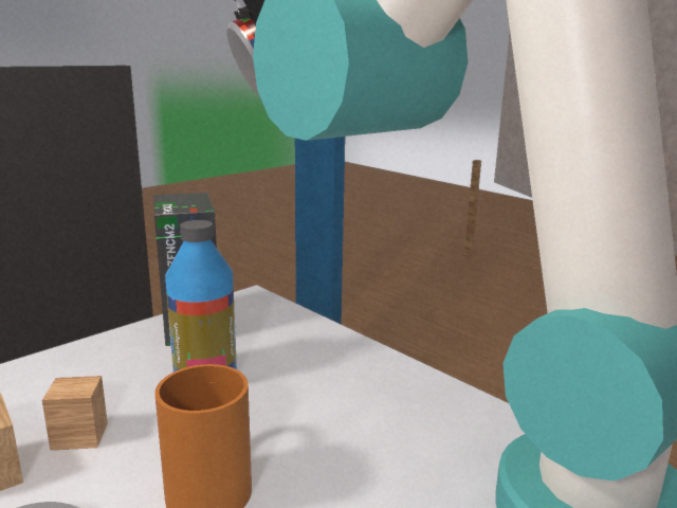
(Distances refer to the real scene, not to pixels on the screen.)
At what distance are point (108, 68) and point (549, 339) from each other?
87.8 cm

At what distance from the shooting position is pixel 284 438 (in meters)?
0.53

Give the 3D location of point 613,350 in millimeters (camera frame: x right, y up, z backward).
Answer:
(157, -55, -345)

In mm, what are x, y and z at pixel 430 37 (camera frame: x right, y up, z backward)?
(60, 142, -398)

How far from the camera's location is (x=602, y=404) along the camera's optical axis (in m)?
0.36

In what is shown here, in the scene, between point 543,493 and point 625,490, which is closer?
point 625,490

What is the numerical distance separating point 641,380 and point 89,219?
928 millimetres

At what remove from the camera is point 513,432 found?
1.789 ft

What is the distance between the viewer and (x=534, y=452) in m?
0.46

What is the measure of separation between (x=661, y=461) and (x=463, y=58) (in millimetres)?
299

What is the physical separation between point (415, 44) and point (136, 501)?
0.39m

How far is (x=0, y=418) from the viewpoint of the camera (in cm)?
46.2

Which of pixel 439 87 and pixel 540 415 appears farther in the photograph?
pixel 439 87

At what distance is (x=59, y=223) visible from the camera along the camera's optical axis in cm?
100.3

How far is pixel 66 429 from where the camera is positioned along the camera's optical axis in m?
0.50

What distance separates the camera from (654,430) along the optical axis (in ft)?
1.10
